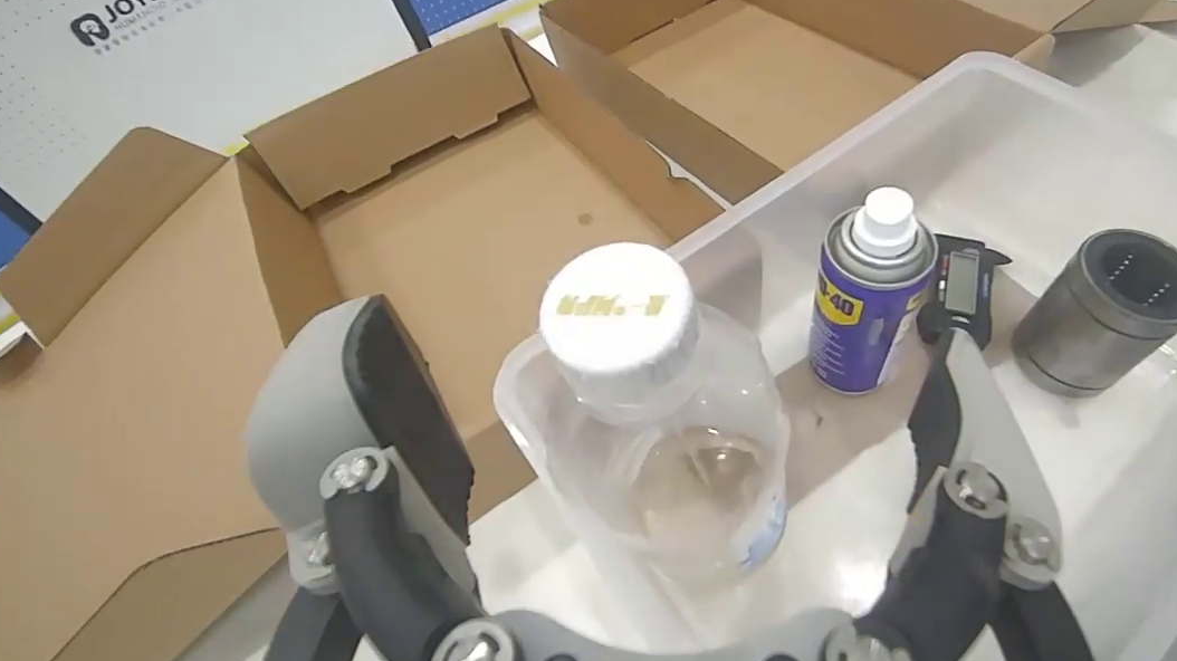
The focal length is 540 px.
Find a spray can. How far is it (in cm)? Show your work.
Pixel: (877, 254)
Edge pixels: (820, 272), (917, 308)
Span in the image = sqrt((917 - 820)^2 + (308 - 272)^2) = 103 px
Physical span: about 4.1 cm
Distance = focal length * physical span / span in the image = 540 * 4.1 / 103 = 21.5 cm
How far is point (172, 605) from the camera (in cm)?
17.6
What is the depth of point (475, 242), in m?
0.37
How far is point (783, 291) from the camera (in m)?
0.30
